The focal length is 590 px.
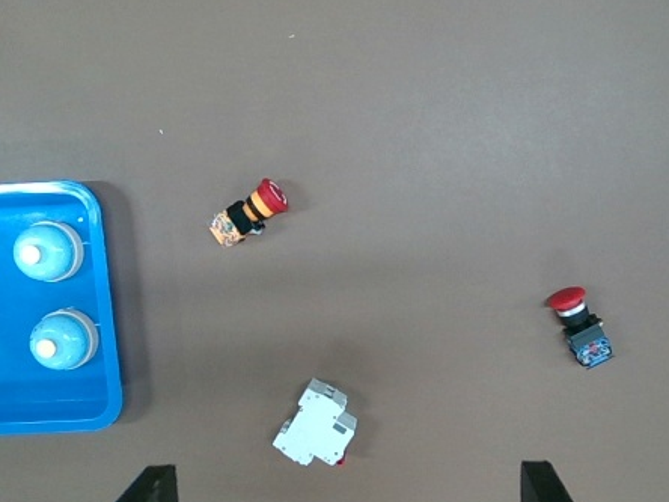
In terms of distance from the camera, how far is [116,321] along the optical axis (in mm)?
651

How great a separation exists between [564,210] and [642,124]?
11.4 centimetres

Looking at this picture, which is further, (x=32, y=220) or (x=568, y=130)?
(x=32, y=220)

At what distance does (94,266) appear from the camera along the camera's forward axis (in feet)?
2.01

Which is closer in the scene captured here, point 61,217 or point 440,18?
point 440,18

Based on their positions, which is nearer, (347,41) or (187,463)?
(347,41)

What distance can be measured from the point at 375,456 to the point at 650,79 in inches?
18.92

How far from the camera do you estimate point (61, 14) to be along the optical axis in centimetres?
62.3

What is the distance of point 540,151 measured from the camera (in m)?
0.57

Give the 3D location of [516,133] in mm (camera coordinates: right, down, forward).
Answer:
(182, -118, 572)

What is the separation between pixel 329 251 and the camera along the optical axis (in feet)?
2.00

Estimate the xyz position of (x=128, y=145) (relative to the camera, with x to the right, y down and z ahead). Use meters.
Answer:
(-0.212, -0.109, 0.628)

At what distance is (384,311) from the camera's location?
61.0cm

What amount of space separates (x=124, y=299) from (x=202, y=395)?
5.27 inches

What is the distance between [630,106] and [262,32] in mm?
374

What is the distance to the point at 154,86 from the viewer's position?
617 mm

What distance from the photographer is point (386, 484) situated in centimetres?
63.0

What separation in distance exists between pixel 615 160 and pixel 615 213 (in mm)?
53

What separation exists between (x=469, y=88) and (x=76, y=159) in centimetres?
41.4

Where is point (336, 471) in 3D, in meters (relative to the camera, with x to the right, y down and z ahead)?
(0.003, 0.241, 0.636)

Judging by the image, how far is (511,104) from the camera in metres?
0.57
